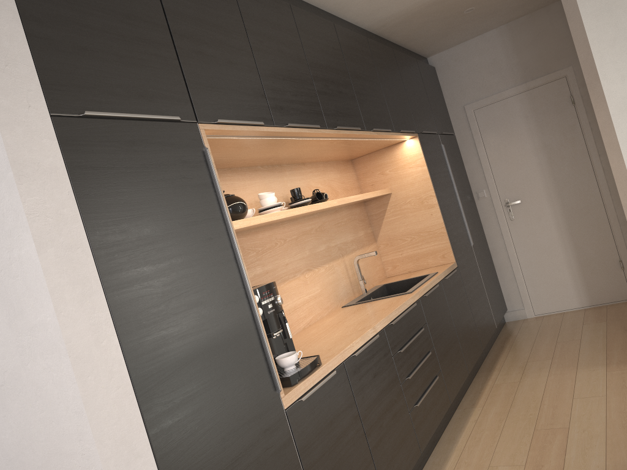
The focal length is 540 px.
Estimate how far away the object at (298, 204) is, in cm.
331.1
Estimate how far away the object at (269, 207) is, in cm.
298.7
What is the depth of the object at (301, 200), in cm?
331.0
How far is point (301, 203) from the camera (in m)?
3.30
